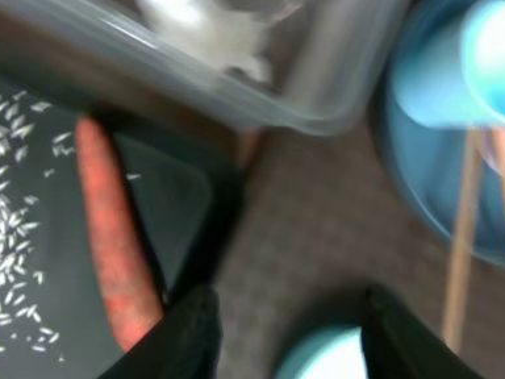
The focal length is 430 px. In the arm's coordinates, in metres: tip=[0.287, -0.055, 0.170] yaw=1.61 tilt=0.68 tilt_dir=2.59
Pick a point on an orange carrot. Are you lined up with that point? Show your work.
Orange carrot: pixel (125, 277)
Going straight down, the gripper lands at: (162, 234)
Offset right in the picture ≈ -0.021 m
Offset up in the picture ≈ -0.020 m
Picture right, in the arm's axes = (cos(yaw), sin(yaw)) = (cos(1.61), sin(1.61)) = (-0.039, 0.999)
Picture up, in the arm's axes = (-sin(yaw), cos(yaw)) = (-0.999, -0.039)
Move = offset right × picture right + offset up × picture up = -0.021 × (-0.039, 0.999) + (-0.020) × (-0.999, -0.039) = (0.021, -0.020) m
Goal = tip + move = (0.287, -0.055) + (0.021, -0.020) = (0.308, -0.075) m
Length of the move = √(0.021² + (-0.020)²) = 0.029 m
Lined up (within 0.02 m)? 0.029 ≥ 0.02, so no
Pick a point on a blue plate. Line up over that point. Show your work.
Blue plate: pixel (420, 150)
Going straight down, the gripper lands at: (162, 234)
Offset right in the picture ≈ 0.191 m
Offset up in the picture ≈ 0.058 m
Picture right, in the arm's axes = (cos(yaw), sin(yaw)) = (cos(1.61), sin(1.61)) = (-0.039, 0.999)
Picture up, in the arm's axes = (-sin(yaw), cos(yaw)) = (-0.999, -0.039)
Move = offset right × picture right + offset up × picture up = 0.191 × (-0.039, 0.999) + 0.058 × (-0.999, -0.039) = (-0.065, 0.189) m
Goal = tip + move = (0.287, -0.055) + (-0.065, 0.189) = (0.222, 0.134) m
Length of the move = √((-0.065)² + 0.189²) = 0.200 m
Already lined up (within 0.02 m)? 0.200 ≥ 0.02, so no
